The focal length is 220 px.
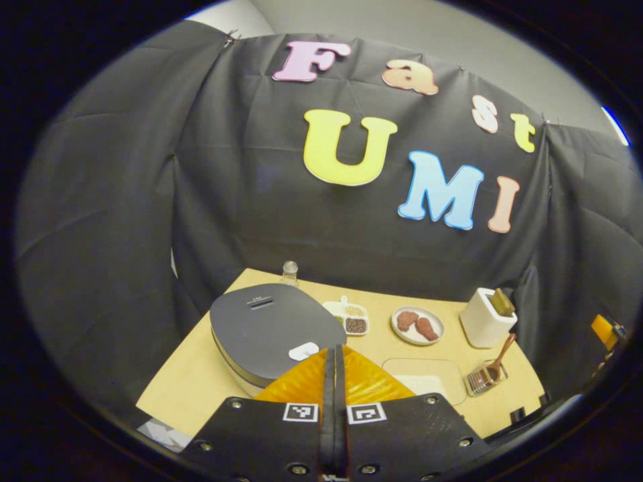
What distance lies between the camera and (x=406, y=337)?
0.587m

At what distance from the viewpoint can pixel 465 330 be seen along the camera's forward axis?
633mm

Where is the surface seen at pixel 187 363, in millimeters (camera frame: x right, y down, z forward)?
(-351, 348, 380)

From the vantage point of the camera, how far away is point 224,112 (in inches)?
26.76

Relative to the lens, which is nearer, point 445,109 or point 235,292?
point 235,292

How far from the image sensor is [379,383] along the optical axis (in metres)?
0.086

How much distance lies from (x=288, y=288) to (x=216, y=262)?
0.569 metres

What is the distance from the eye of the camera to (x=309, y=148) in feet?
2.409

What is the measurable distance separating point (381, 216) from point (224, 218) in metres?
0.650

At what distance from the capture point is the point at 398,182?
0.760 meters

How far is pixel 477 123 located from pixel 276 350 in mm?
1163

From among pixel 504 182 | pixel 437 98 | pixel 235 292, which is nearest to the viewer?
pixel 235 292

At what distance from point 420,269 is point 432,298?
21.0cm

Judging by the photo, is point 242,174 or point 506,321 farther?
point 242,174

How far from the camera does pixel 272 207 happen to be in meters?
0.822

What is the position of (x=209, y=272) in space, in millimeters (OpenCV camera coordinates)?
(-537, 163, 912)

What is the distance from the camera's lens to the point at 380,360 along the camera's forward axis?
0.511 m

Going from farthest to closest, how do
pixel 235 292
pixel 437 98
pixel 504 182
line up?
pixel 504 182
pixel 437 98
pixel 235 292

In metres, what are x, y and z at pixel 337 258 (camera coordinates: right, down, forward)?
(0.064, 0.080, 0.873)

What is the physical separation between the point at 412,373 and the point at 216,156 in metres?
1.106

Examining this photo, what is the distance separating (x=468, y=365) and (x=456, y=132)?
102.1 centimetres

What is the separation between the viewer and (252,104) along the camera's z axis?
0.687 meters
